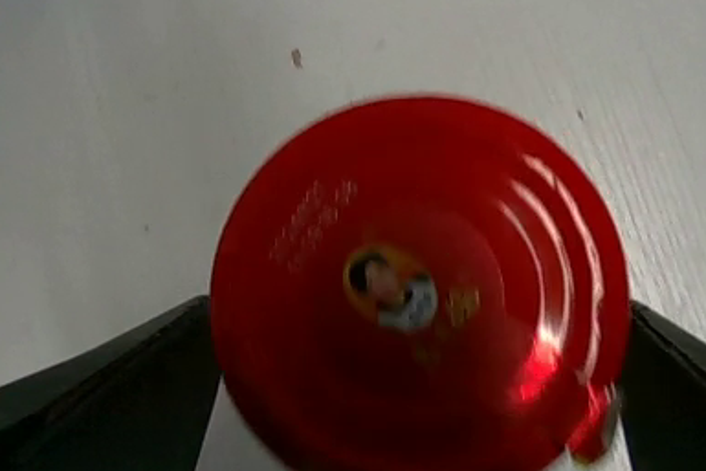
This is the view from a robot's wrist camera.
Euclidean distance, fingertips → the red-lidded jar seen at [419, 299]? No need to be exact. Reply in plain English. Around 41 millimetres to the red-lidded jar seen at [419, 299].
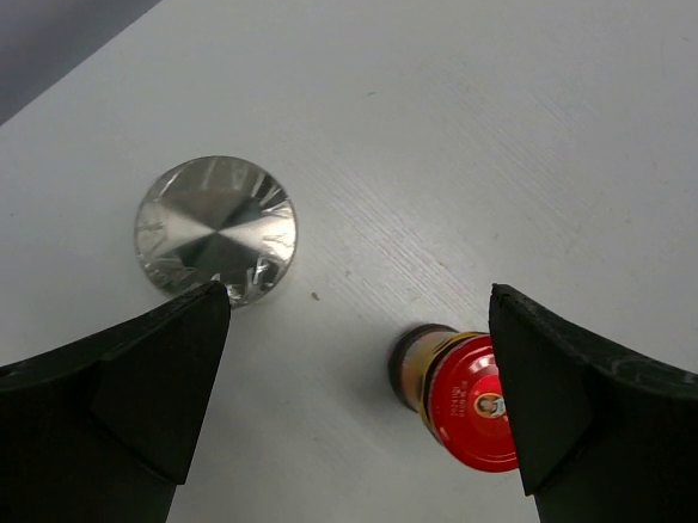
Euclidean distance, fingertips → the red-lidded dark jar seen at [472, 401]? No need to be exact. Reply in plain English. Around 111 millimetres to the red-lidded dark jar seen at [472, 401].
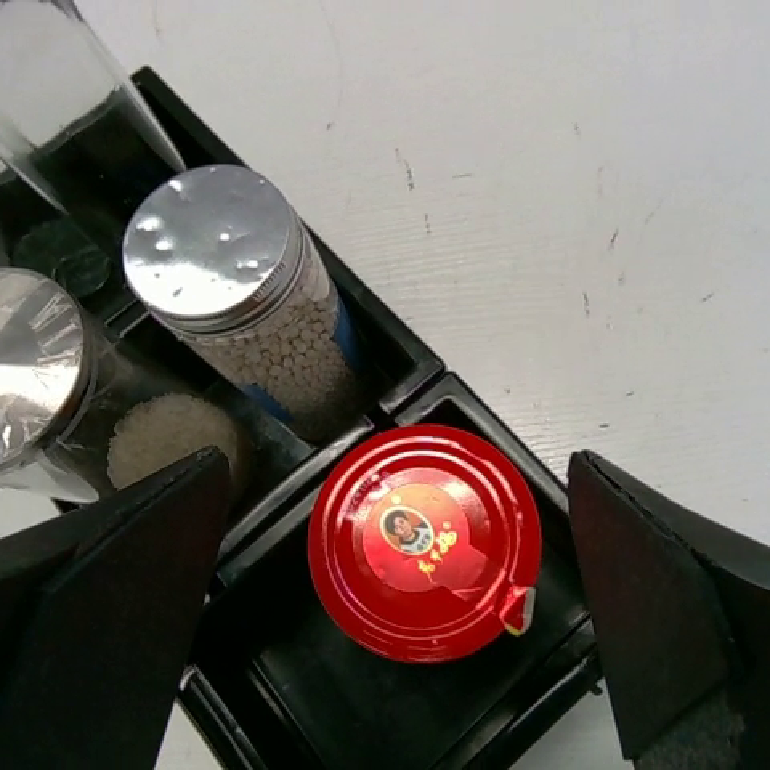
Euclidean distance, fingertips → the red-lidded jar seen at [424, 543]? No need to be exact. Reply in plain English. Around 34 millimetres to the red-lidded jar seen at [424, 543].
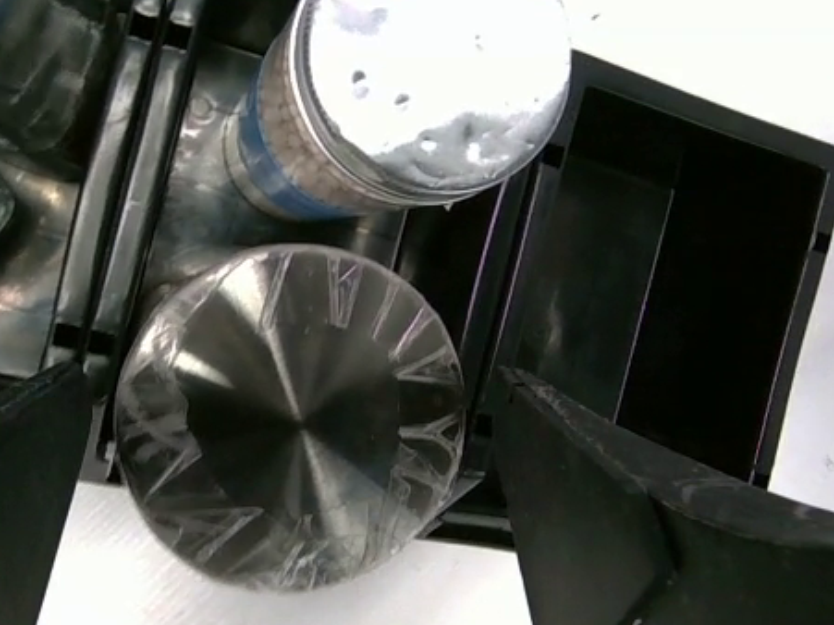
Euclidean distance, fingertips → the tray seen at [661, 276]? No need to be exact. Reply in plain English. Around 238 millimetres to the tray seen at [661, 276].
